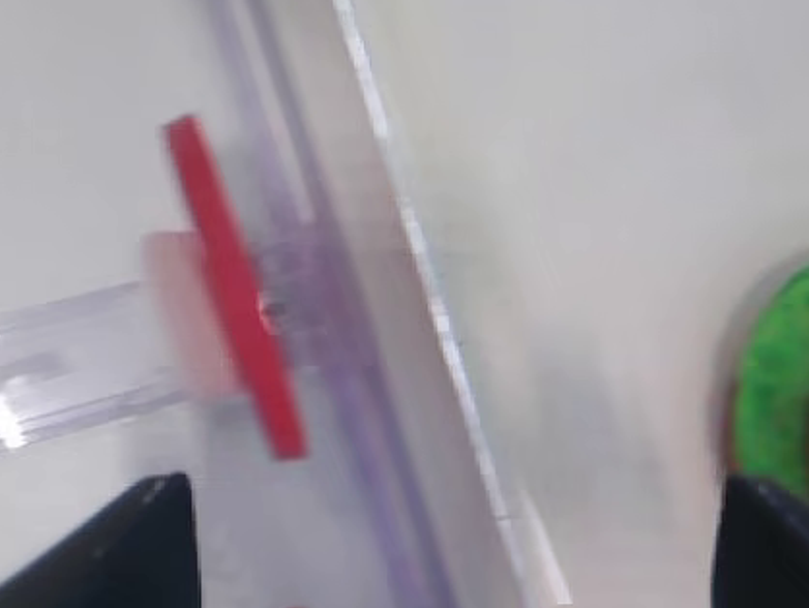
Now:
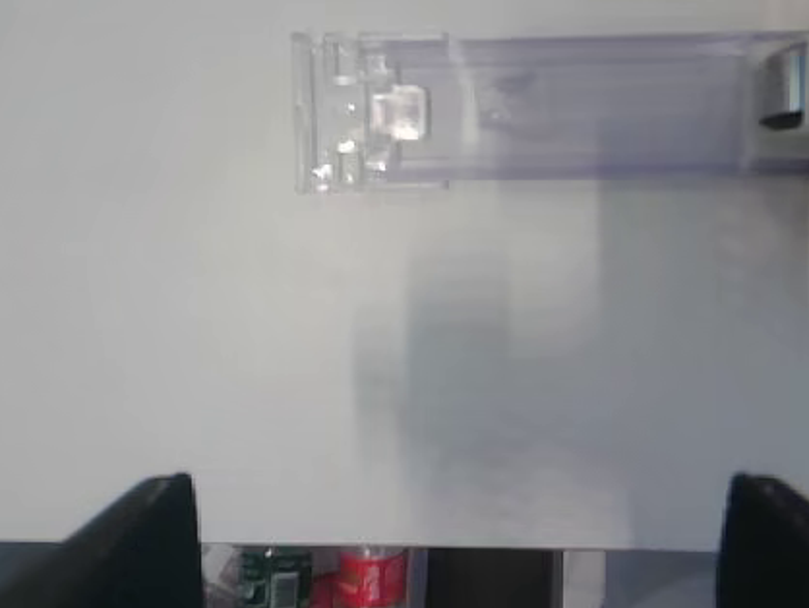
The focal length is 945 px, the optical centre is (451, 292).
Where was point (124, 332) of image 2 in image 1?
out of view
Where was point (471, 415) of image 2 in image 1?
out of view
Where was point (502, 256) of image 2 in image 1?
out of view
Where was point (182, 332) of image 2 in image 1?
out of view
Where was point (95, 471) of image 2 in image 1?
out of view
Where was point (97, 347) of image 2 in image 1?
out of view
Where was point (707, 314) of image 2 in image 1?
out of view
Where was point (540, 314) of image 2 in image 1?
out of view
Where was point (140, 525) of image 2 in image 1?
on the gripper
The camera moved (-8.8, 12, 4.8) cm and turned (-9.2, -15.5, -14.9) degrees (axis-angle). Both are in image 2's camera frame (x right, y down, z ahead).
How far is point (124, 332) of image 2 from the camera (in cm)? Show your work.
Same point in image 1: out of view, so can't triangulate
Depth by eye ≈ 24.4 cm
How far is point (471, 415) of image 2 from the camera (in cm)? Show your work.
Same point in image 1: out of view, so can't triangulate
Depth by eye ≈ 24.2 cm
